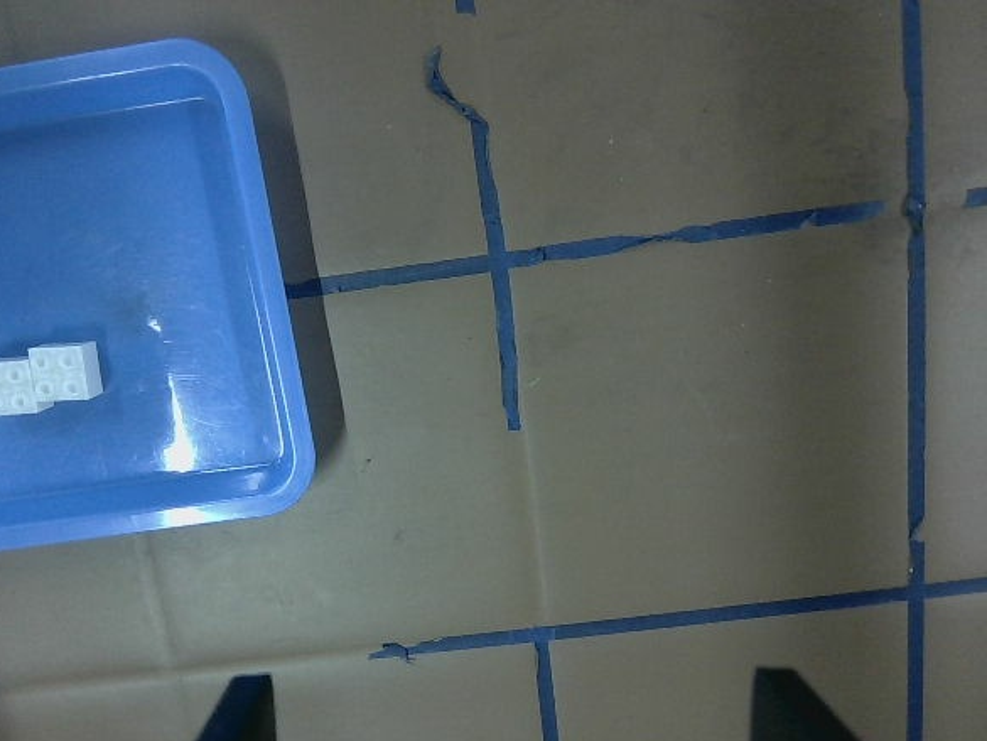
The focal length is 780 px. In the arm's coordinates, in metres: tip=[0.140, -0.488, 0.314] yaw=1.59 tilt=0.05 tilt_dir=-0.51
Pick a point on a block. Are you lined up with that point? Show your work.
Block: pixel (66, 372)
Going straight down, the gripper lands at: (485, 417)
Error right in the picture ≈ -0.243 m
Error up in the picture ≈ 0.036 m
Picture right, in the arm's axes = (cos(yaw), sin(yaw)) = (cos(1.59), sin(1.59)) = (-0.019, 1.000)
Picture up, in the arm's axes = (-sin(yaw), cos(yaw)) = (-1.000, -0.019)
Move = error right × picture right + error up × picture up = -0.243 × (-0.019, 1.000) + 0.036 × (-1.000, -0.019) = (-0.031, -0.244) m
Goal = tip + move = (0.140, -0.488) + (-0.031, -0.244) = (0.109, -0.732) m
Length of the move = √((-0.031)² + (-0.244)²) = 0.246 m
Lined up (within 0.02 m)? 0.246 ≥ 0.02, so no
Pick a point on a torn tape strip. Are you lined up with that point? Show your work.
Torn tape strip: pixel (478, 127)
Going straight down, the gripper lands at: (485, 417)
Error right in the picture ≈ -0.002 m
Error up in the picture ≈ 0.166 m
Picture right, in the arm's axes = (cos(yaw), sin(yaw)) = (cos(1.59), sin(1.59)) = (-0.019, 1.000)
Picture up, in the arm's axes = (-sin(yaw), cos(yaw)) = (-1.000, -0.019)
Move = error right × picture right + error up × picture up = -0.002 × (-0.019, 1.000) + 0.166 × (-1.000, -0.019) = (-0.166, -0.005) m
Goal = tip + move = (0.140, -0.488) + (-0.166, -0.005) = (-0.026, -0.493) m
Length of the move = √((-0.166)² + (-0.005)²) = 0.166 m
Lined up (within 0.02 m)? 0.166 ≥ 0.02, so no
